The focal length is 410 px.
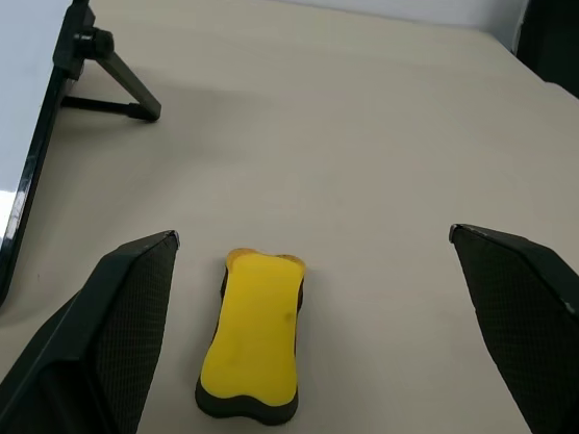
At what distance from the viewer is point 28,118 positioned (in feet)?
0.57

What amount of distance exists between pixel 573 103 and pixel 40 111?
1.624ft

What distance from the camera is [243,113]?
1.003 ft

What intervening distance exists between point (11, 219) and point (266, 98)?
21.5cm

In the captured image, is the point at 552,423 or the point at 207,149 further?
the point at 207,149

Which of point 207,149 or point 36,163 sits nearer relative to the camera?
point 36,163

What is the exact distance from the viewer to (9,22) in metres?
0.18

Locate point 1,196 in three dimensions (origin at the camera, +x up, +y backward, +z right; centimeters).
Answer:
(0.9, -16.5, -12.0)

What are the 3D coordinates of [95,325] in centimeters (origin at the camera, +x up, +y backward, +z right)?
(-1.6, -6.1, -2.9)

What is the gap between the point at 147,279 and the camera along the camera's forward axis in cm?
8.0

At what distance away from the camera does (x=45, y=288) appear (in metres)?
0.17

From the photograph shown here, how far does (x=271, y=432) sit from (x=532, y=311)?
0.361ft

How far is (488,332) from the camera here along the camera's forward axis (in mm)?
89

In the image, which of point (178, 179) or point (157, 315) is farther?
point (178, 179)

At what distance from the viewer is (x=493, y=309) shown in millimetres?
87

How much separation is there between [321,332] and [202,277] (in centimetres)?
6.1

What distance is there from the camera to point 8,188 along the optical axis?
0.545 feet

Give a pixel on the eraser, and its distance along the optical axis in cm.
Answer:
(253, 335), 15.4 cm
